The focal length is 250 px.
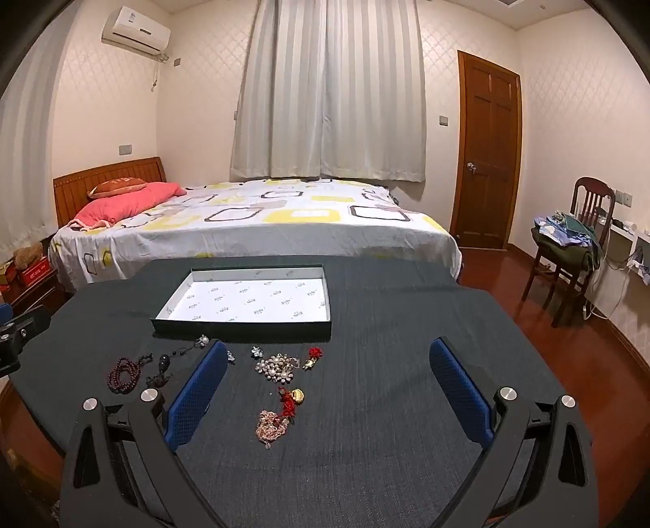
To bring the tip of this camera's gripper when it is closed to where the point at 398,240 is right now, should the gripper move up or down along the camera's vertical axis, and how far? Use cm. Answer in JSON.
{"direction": "up", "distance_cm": 13.5}

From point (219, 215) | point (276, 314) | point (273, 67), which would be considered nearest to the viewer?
point (276, 314)

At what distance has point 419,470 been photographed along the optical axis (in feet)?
0.629

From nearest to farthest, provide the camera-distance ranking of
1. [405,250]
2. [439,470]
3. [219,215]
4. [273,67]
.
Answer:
[439,470], [405,250], [219,215], [273,67]

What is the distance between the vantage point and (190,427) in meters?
0.068

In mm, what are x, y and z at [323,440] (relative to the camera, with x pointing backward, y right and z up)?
(-236, -6, -191)

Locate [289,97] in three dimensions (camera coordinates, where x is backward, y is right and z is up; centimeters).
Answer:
(-166.5, -32.4, 143.8)

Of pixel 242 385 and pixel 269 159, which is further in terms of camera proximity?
pixel 269 159

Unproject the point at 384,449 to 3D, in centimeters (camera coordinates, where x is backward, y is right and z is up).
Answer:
(-22.2, 6.2, -19.8)

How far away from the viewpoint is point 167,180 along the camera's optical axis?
6.618 feet

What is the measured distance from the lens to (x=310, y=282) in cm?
56.2

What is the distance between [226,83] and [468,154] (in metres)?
2.344

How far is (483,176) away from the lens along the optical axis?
1969 millimetres

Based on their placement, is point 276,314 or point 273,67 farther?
point 273,67

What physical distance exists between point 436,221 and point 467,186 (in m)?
0.484

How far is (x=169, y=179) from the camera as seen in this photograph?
2.009 meters

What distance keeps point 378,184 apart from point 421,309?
1797 millimetres

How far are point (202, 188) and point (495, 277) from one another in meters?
2.647

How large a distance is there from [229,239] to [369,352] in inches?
23.39

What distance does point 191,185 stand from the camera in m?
2.050

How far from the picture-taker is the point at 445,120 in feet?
5.824

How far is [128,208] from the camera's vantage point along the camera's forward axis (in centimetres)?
108.7

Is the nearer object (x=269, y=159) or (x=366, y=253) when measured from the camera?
(x=366, y=253)

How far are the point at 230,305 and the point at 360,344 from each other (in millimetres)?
266

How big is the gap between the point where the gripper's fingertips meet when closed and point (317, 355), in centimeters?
24.4

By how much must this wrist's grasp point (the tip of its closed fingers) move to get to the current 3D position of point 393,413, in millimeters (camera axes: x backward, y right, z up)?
(-138, 80, -139)

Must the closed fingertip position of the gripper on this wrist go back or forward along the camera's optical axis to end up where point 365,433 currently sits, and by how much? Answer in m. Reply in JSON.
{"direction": "forward", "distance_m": 0.114}
